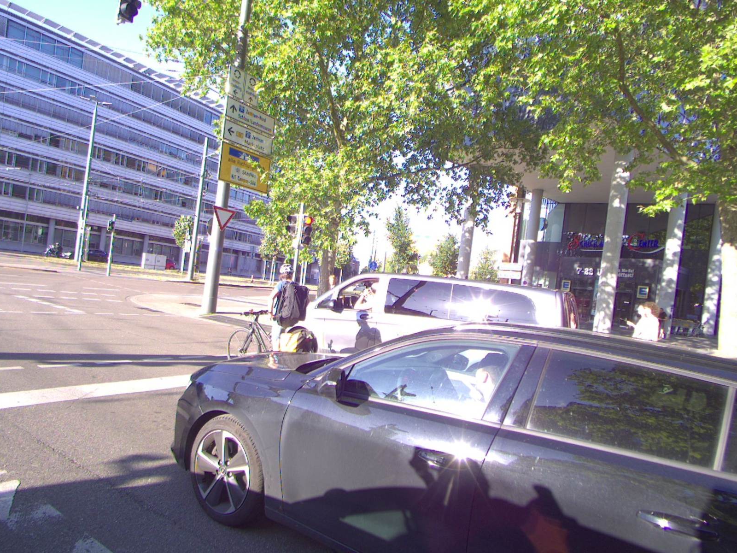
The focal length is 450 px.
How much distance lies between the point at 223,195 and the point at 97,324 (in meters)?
68.3

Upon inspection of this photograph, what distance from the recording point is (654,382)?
73.8 inches

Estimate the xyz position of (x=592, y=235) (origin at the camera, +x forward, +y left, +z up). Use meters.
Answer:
(41.96, -20.33, 3.53)

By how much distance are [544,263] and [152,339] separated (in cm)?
3605

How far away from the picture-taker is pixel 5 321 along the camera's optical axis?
339 inches

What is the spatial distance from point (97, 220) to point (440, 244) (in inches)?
1722

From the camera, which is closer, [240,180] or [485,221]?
[240,180]

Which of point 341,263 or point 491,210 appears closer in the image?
point 491,210

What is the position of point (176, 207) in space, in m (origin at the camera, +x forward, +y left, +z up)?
(67.04, 28.52, 9.90)

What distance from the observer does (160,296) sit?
64.2 ft

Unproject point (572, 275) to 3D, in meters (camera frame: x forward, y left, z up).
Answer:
(34.96, -15.51, 0.04)

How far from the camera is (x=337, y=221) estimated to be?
57.3 feet

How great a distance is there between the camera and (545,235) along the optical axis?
40568mm

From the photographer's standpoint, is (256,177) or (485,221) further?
(485,221)

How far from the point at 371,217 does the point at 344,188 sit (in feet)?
6.86

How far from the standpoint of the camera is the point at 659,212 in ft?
37.0

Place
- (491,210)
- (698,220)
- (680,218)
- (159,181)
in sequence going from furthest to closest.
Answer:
(159,181)
(698,220)
(680,218)
(491,210)

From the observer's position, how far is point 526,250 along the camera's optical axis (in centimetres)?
3563

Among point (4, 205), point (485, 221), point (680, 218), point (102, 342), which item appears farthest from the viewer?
point (4, 205)

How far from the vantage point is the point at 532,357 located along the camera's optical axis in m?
2.10

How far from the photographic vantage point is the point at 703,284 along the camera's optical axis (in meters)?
33.4

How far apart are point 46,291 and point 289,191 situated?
9026mm

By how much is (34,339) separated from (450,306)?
22.5 feet
